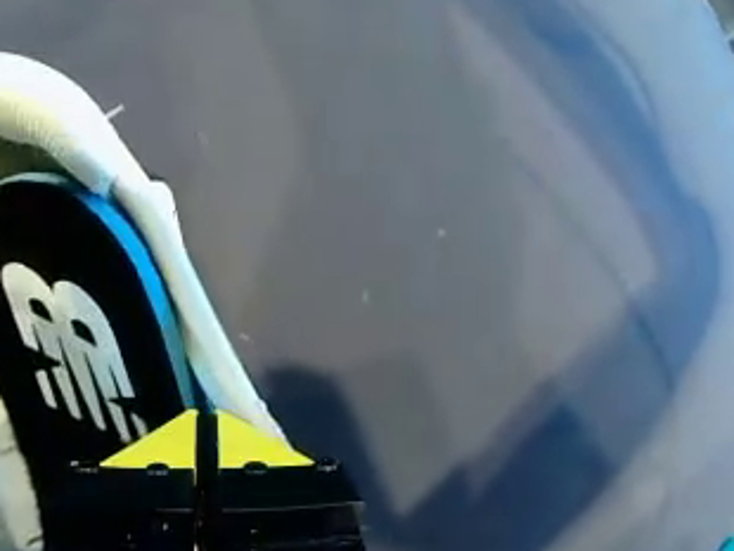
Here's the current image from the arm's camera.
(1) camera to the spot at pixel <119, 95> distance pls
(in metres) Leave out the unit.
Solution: 0.180
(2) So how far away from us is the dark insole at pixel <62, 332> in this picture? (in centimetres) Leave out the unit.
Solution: 9.8
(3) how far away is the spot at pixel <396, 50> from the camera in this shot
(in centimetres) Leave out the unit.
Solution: 24.5
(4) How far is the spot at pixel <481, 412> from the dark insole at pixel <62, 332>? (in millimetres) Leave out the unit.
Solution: 198
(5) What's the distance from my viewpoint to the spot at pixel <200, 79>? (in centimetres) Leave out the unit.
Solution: 19.7
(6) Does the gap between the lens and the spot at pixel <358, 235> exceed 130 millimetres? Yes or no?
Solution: yes
